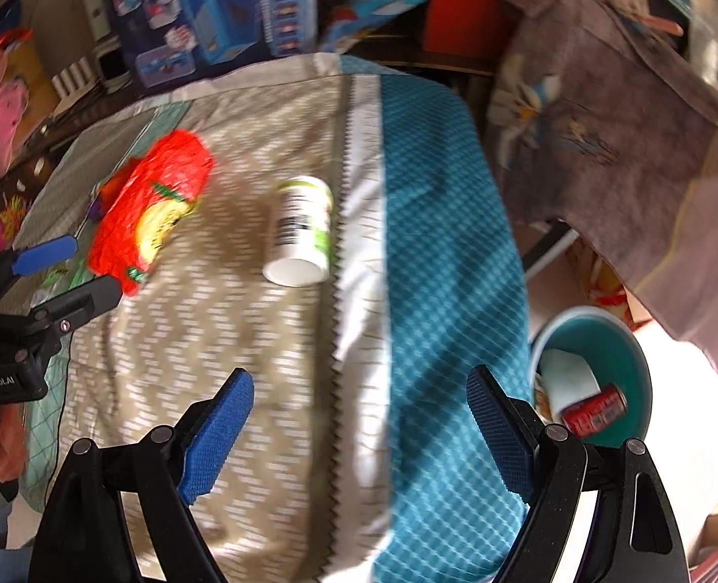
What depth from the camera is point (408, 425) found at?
206mm

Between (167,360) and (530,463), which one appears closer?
(530,463)

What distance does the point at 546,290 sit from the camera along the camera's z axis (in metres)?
0.810

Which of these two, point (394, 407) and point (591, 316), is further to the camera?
point (591, 316)

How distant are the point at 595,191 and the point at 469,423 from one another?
16.97 inches

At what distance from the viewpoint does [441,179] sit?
1.072ft

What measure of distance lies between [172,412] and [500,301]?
31.2 cm

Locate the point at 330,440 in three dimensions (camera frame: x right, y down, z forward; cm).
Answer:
(-2.1, 10.6, 20.3)

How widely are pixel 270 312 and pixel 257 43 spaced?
0.532 metres

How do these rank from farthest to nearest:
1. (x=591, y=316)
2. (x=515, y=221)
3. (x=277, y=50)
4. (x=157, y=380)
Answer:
(x=515, y=221), (x=277, y=50), (x=591, y=316), (x=157, y=380)

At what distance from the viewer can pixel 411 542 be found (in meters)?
0.170

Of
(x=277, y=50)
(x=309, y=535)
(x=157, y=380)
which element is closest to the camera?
(x=309, y=535)

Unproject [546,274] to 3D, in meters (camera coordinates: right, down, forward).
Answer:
(0.580, -0.052, 0.837)

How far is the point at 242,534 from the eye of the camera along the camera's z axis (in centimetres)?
15.6

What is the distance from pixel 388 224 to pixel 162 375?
25.3 centimetres

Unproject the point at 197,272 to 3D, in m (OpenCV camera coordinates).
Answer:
(-0.153, -0.018, 0.268)

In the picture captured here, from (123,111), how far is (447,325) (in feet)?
2.311

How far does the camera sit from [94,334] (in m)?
0.230

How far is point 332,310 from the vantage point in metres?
0.246

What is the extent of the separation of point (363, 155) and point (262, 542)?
38.5cm

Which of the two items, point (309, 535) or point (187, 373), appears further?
point (187, 373)

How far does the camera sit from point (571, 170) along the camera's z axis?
0.404m

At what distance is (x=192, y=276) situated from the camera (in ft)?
0.870
